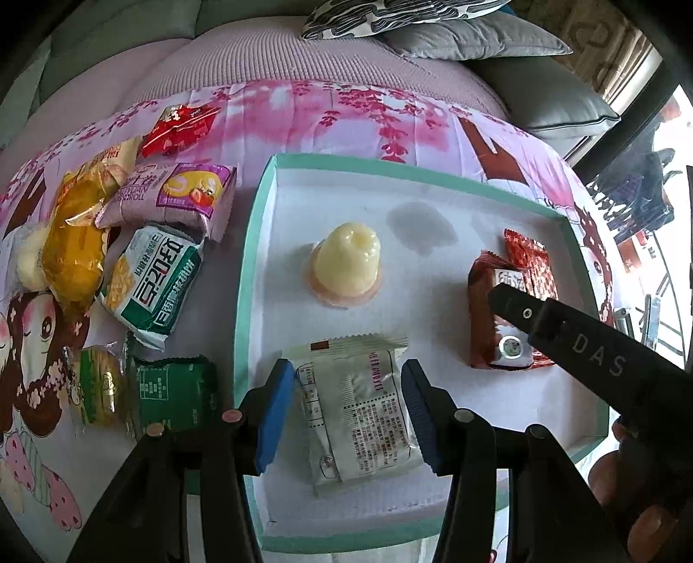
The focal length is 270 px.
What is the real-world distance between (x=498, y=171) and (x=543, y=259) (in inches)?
4.76

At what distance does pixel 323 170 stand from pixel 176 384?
0.532 ft

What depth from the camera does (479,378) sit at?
15.7cm

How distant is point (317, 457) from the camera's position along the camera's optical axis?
0.118 metres

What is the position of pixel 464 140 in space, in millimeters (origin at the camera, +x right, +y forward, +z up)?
(140, 250, 185)

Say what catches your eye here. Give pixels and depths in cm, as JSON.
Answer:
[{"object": "red packet", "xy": [177, 128], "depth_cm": 14.9}, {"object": "grey-white snack packet", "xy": [358, 415], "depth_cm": 12.1}, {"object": "dark green packet", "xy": [173, 389], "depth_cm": 10.6}, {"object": "purple roll-cake packet", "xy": [173, 194], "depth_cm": 12.9}, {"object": "green-white packet", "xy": [150, 282], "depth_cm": 12.2}, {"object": "pale yellow jelly cup", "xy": [346, 268], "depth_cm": 13.5}]

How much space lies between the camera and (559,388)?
6.50 inches

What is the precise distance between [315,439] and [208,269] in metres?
0.119

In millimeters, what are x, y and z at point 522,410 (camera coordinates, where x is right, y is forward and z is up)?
(134, 155, -84)

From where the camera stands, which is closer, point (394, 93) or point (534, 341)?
point (534, 341)

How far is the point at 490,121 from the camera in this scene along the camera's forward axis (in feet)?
0.959

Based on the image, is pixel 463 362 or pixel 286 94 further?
pixel 286 94

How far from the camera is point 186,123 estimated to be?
152 millimetres

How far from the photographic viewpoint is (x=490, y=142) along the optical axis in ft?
0.875

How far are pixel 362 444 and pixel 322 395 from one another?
3.3cm

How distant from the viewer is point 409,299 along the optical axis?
167 mm

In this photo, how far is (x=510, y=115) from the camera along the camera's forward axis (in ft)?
1.152

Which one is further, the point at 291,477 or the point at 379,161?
the point at 379,161
